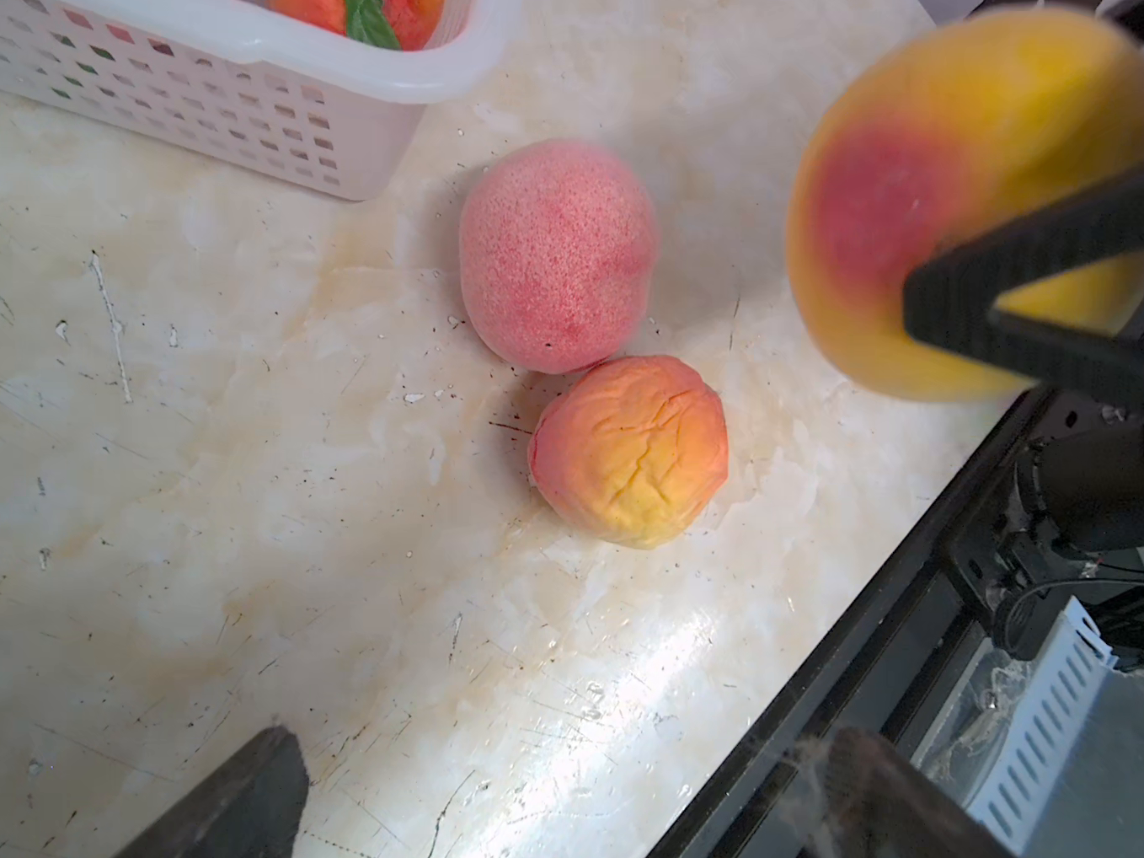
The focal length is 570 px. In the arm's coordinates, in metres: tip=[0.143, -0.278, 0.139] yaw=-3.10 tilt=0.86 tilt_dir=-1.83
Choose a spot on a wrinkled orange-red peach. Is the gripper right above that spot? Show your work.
Wrinkled orange-red peach: pixel (628, 447)
Going straight down, the gripper lands at: (446, 707)
Error right in the image ≈ 0.046 m
Error up in the image ≈ 0.079 m
Image right, in the arm's axes = (cos(yaw), sin(yaw)) = (cos(-3.10), sin(-3.10)) = (-0.999, -0.042)
Image up, in the arm's axes = (-sin(yaw), cos(yaw)) = (0.042, -0.999)
Move = error right × image right + error up × image up = 0.046 × (-0.999, -0.042) + 0.079 × (0.042, -0.999) = (-0.043, -0.081) m
New position = tip + move = (0.143, -0.278) + (-0.043, -0.081) = (0.100, -0.359) m
Distance to move = √((-0.043)² + (-0.081)²) = 0.092 m
Lined up (within 0.02 m)? 0.092 ≥ 0.02, so no
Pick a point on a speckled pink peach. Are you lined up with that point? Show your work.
Speckled pink peach: pixel (560, 228)
Going straight down, the gripper lands at: (446, 707)
Error right in the image ≈ 0.017 m
Error up in the image ≈ 0.142 m
Image right, in the arm's axes = (cos(yaw), sin(yaw)) = (cos(-3.10), sin(-3.10)) = (-0.999, -0.042)
Image up, in the arm's axes = (-sin(yaw), cos(yaw)) = (0.042, -0.999)
Move = error right × image right + error up × image up = 0.017 × (-0.999, -0.042) + 0.142 × (0.042, -0.999) = (-0.011, -0.143) m
New position = tip + move = (0.143, -0.278) + (-0.011, -0.143) = (0.132, -0.421) m
Distance to move = √((-0.011)² + (-0.143)²) = 0.143 m
Lined up (within 0.02 m)? 0.143 ≥ 0.02, so no
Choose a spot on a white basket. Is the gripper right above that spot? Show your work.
White basket: pixel (9, 14)
Going straight down, the gripper lands at: (446, 707)
Error right in the image ≈ -0.145 m
Error up in the image ≈ 0.177 m
Image right, in the arm's axes = (cos(yaw), sin(yaw)) = (cos(-3.10), sin(-3.10)) = (-0.999, -0.042)
Image up, in the arm's axes = (-sin(yaw), cos(yaw)) = (0.042, -0.999)
Move = error right × image right + error up × image up = -0.145 × (-0.999, -0.042) + 0.177 × (0.042, -0.999) = (0.152, -0.171) m
New position = tip + move = (0.143, -0.278) + (0.152, -0.171) = (0.295, -0.449) m
Distance to move = √(0.152² + (-0.171)²) = 0.229 m
Lined up (within 0.02 m)? 0.229 ≥ 0.02, so no
